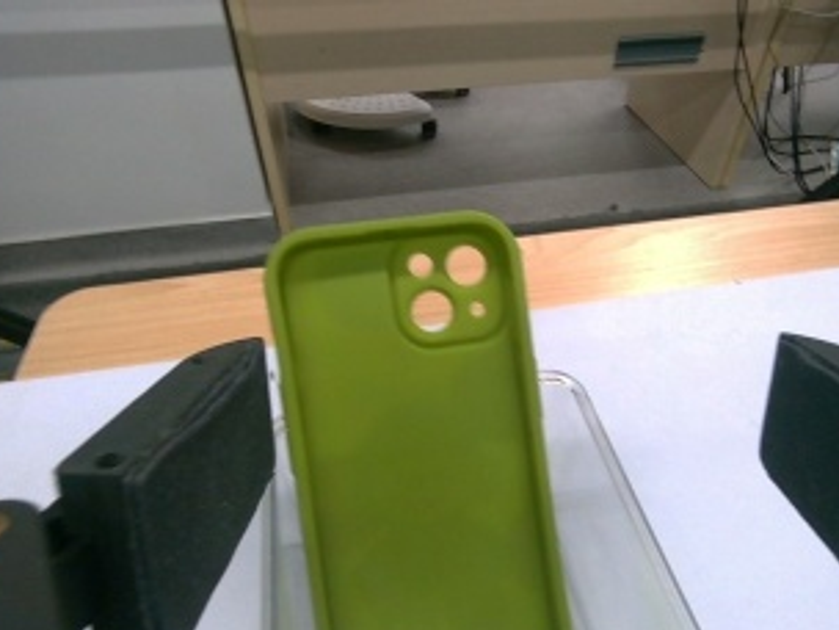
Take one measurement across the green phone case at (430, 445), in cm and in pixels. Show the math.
Real size ≈ 7.3 cm
Opposite edges: (294, 465), (540, 430)
Size in the image = sqrt((540 - 294)^2 + (465 - 430)^2) = 248 px
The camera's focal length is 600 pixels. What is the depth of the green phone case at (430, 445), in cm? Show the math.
Depth = focal length * real size / size in the image = 600 * 7.3 / 248 = 17.7 cm
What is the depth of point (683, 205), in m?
1.575
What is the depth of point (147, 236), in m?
1.350
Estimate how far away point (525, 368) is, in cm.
18.3
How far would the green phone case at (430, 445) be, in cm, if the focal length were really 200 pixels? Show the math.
Depth = focal length * real size / size in the image = 200 * 7.3 / 248 = 5.9 cm
